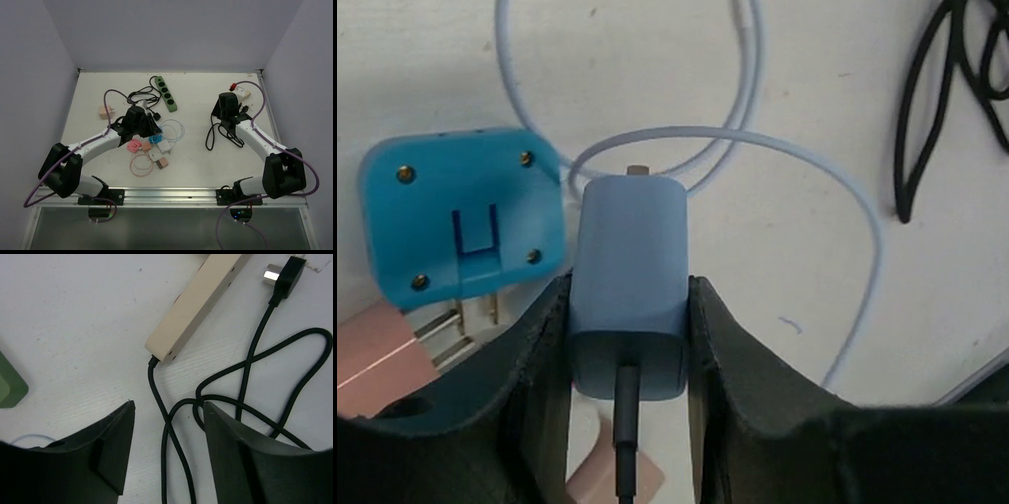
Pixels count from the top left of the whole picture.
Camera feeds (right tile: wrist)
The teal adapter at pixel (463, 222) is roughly 64 mm across.
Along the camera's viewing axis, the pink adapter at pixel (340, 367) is 164 mm out.
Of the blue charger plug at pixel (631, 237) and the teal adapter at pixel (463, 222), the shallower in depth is the blue charger plug.
